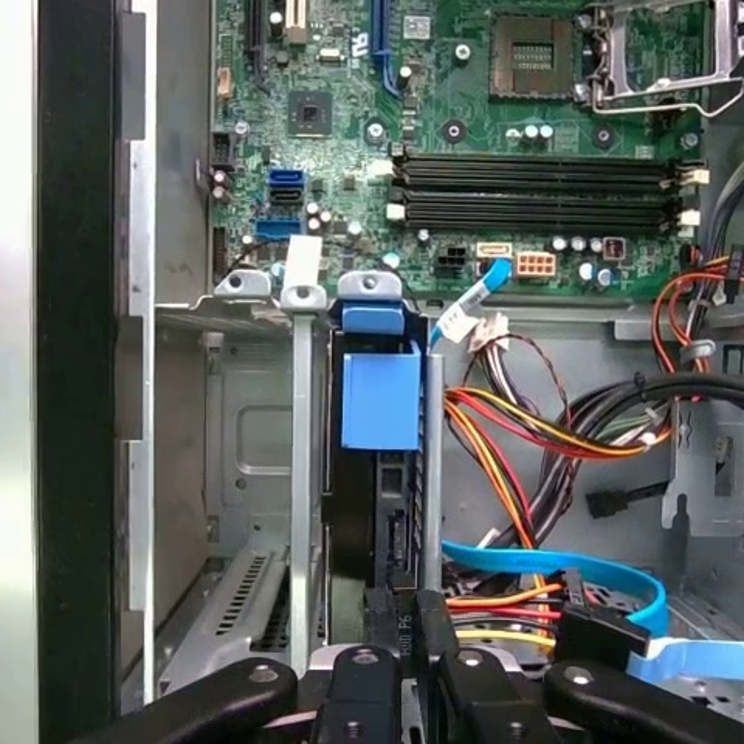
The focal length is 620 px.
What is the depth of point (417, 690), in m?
0.124
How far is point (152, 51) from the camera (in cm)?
15.5
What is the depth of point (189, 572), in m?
0.268
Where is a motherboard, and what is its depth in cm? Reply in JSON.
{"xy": [427, 135], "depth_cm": 30.4}
